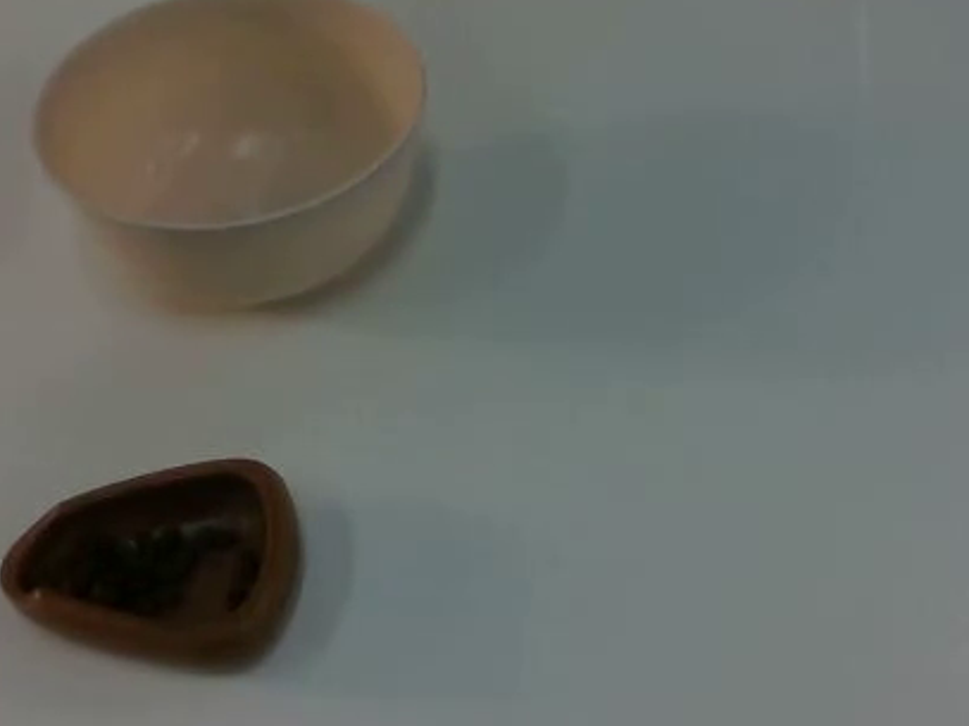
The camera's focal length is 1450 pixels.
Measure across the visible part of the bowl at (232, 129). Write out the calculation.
True size ≈ 13.8 cm
Edge pixels: (50, 176), (419, 115)
Apparent size = √((419 - 50)² + (176 - 115)²) = 374 px
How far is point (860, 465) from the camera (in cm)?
49.5
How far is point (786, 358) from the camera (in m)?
0.529
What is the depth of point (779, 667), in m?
0.446
